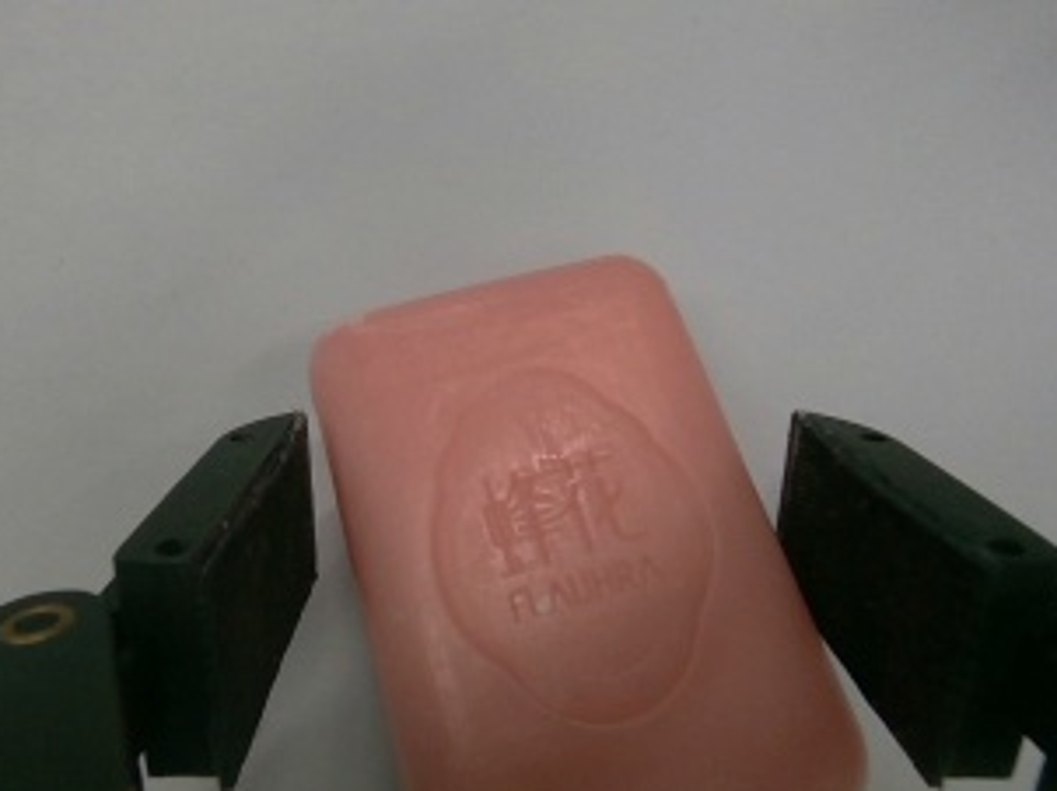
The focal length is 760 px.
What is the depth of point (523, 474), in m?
0.093
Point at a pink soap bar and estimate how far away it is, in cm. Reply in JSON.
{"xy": [617, 708], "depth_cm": 8.4}
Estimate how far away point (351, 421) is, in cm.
9.8
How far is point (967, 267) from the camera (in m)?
0.137
